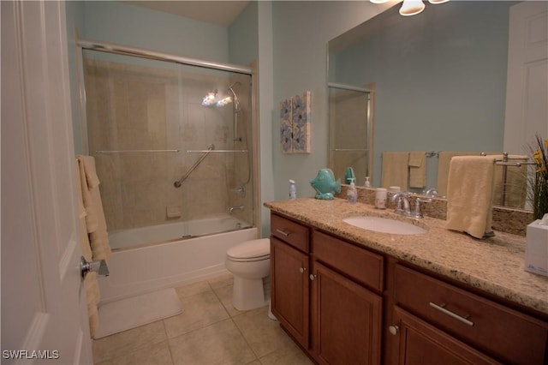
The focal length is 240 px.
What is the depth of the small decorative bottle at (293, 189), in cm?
204.1
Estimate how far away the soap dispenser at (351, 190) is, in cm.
165.1
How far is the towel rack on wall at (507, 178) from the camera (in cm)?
95.9
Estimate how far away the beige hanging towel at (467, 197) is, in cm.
96.7
